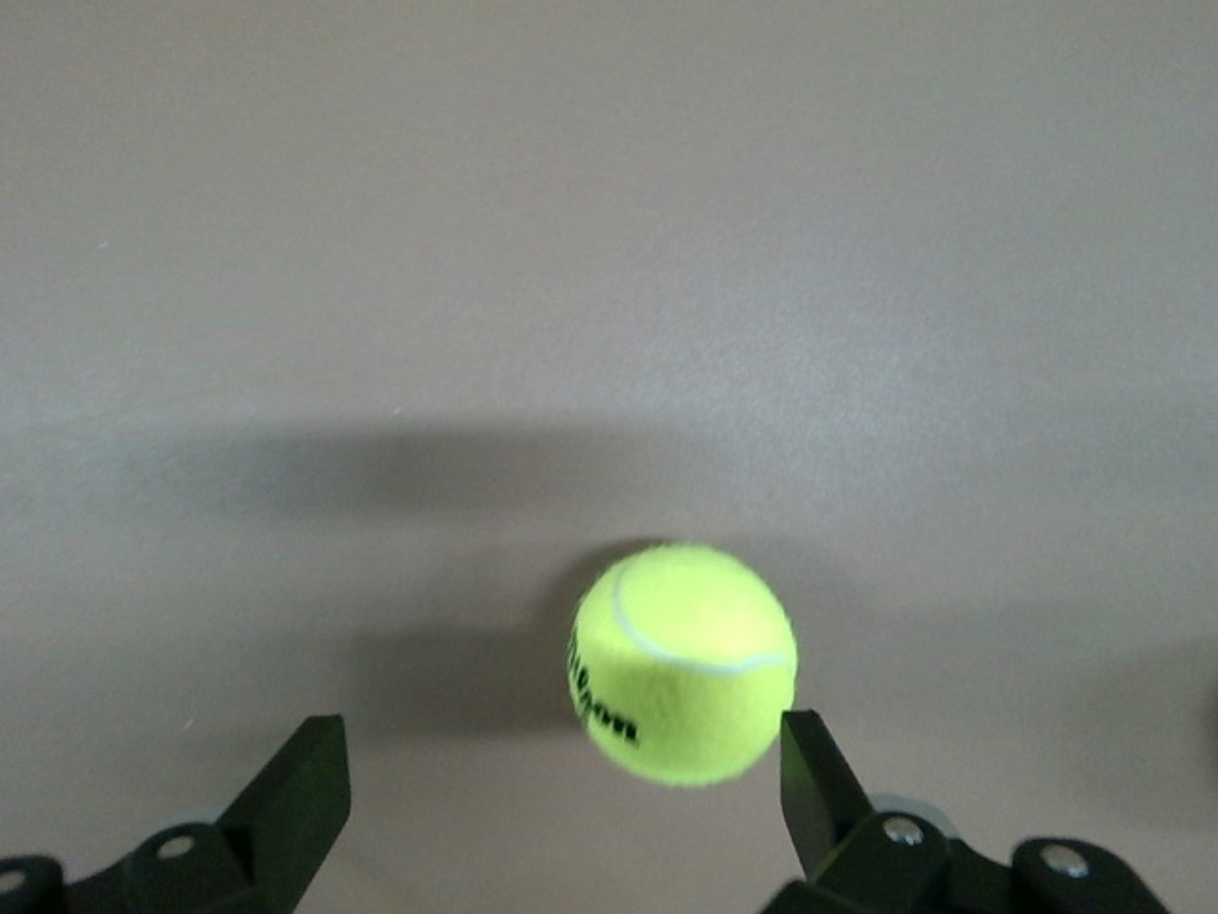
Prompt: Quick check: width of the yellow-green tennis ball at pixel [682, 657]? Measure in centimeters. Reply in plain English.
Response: To grasp the yellow-green tennis ball at pixel [682, 657], the gripper must open about 6.5 cm.

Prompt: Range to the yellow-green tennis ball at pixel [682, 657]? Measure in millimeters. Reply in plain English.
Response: The yellow-green tennis ball at pixel [682, 657] lies at roughly 196 mm from the camera.

